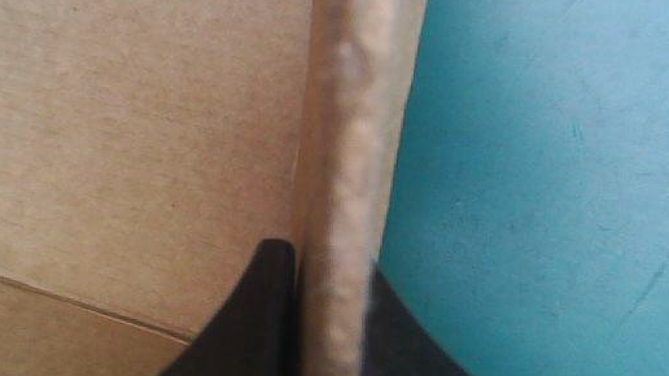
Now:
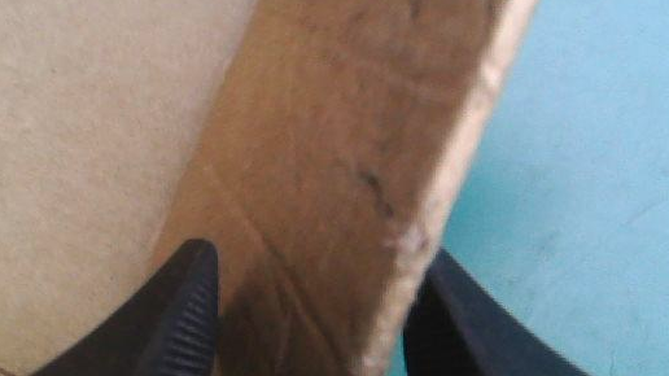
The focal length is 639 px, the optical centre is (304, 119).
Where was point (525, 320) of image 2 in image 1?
[516, 106]
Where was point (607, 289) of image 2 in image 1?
[579, 68]
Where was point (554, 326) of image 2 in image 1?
[540, 106]
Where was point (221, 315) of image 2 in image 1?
on the gripper
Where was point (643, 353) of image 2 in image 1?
[619, 115]
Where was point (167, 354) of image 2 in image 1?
on the gripper
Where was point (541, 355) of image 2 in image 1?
on the gripper
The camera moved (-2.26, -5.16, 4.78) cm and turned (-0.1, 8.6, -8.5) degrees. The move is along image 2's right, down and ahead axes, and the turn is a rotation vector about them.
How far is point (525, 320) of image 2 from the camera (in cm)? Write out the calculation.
Match in image 1: (516, 106)
Lens distortion: small
With the camera's turn undone = (516, 106) rotated by (0.1, -8.6, 8.5) degrees = (414, 129)
Shift in y = 129 - 320 = -191 px
Pixels from centre = 129 - 119 = 10 px
Depth = (focal length * move down - pixels from centre * move ahead) / shift = (639 * (-5.16) - 10 * 4.78) / (-191) = (-3297.24 - 47.8) / (-191) = -3345.04 / (-191) = 17.5 cm
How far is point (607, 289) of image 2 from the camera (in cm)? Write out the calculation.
Match in image 1: (579, 68)
Lens distortion: small
With the camera's turn undone = (579, 68) rotated by (0.1, -8.6, 8.5) degrees = (476, 102)
Shift in y = 102 - 289 = -187 px
Pixels from centre = 102 - 119 = -17 px
Depth = (focal length * move down - pixels from centre * move ahead) / shift = (639 * (-5.16) - (-17) * 4.78) / (-187) = (-3297.24 - (-81.26)) / (-187) = -3215.98 / (-187) = 17.2 cm
